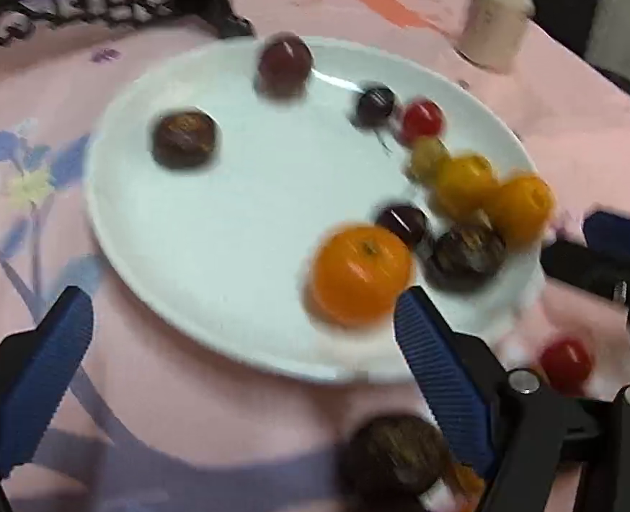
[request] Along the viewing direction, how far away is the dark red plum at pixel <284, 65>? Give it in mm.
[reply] Around 273 millimetres.
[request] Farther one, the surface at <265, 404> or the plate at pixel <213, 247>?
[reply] Probably the plate at pixel <213, 247>.
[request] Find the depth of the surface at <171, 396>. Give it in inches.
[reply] It's roughly 6.7 inches from the lens.
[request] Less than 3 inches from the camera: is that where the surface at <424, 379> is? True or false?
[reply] False.
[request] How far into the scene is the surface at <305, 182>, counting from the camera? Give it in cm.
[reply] The camera is 25.2 centimetres from the surface at <305, 182>.
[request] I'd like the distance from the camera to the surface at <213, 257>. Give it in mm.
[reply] Estimated at 209 millimetres.
